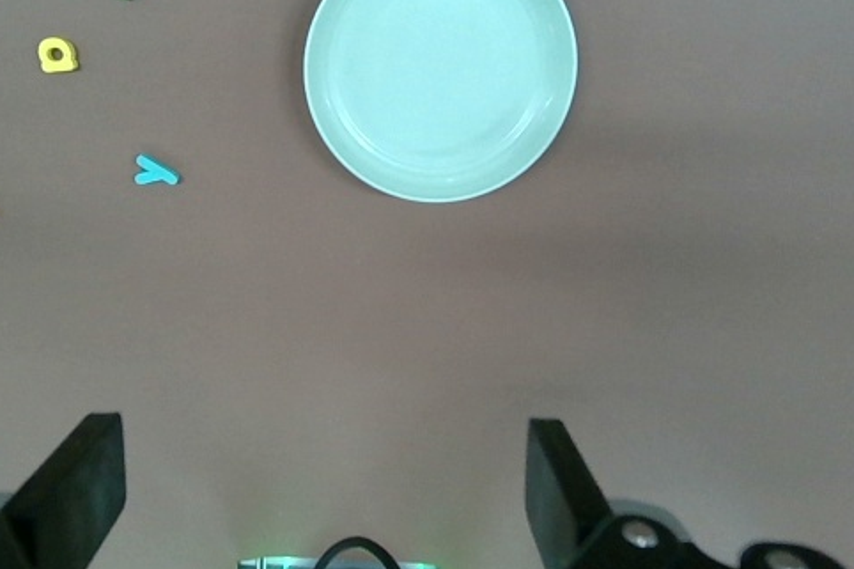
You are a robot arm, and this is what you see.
left/right distance from the fingertips to the green plate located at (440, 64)
Reply in plain English.

About 6.2 cm to the right, I think.

What vertical jog, in the tool frame, puts the fingertips in line with the green plate? Reply in plain English.

You need 10.7 cm up.

Project the fingertip-to-green plate vector onto the approach axis: how long is it? Reply in plain English.

It's 36.7 cm.

